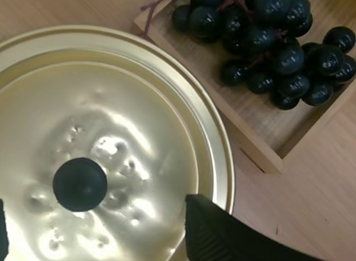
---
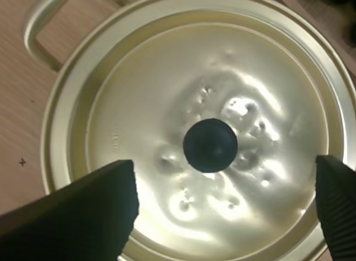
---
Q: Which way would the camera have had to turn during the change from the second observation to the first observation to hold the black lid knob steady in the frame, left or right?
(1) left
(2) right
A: (1) left
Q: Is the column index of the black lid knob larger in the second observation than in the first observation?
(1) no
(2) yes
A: (2) yes
